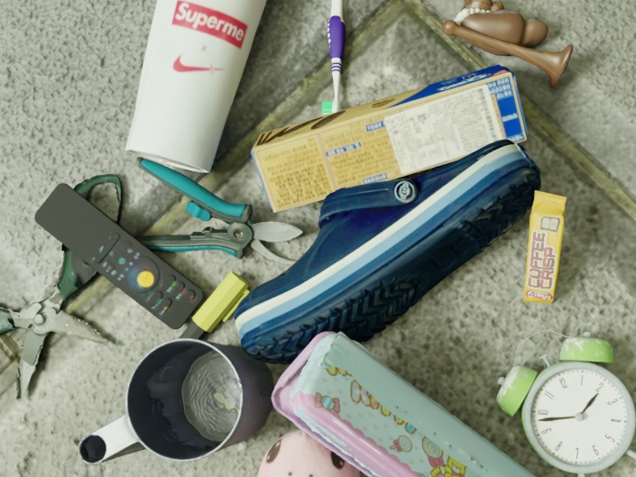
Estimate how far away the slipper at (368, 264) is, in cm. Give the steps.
Opposite edges: (245, 350), (511, 140)
True size parallel to the image plane ≈ 25.5 cm
Size in pixels = √((511 − 245)² + (350 − 140)²) = 339 px
Focal length ≈ 830 px
Depth = focal length × true size ÷ size in pixels = 830 × 25.5 ÷ 339 = 62.4 cm
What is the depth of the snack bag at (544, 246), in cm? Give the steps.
Opposite edges: (549, 192), (540, 302)
True size parallel to the image plane ≈ 8.2 cm
Size in pixels = √((549 − 540)² + (302 − 192)²) = 110 px
Depth = focal length × true size ÷ size in pixels = 830 × 8.2 ÷ 110 = 61.9 cm
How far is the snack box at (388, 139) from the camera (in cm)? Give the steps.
Opposite edges: (259, 175), (519, 100)
True size parallel to the image plane ≈ 21.2 cm
Size in pixels = √((519 − 259)² + (175 − 100)²) = 271 px
Depth = focal length × true size ÷ size in pixels = 830 × 21.2 ÷ 271 = 64.9 cm
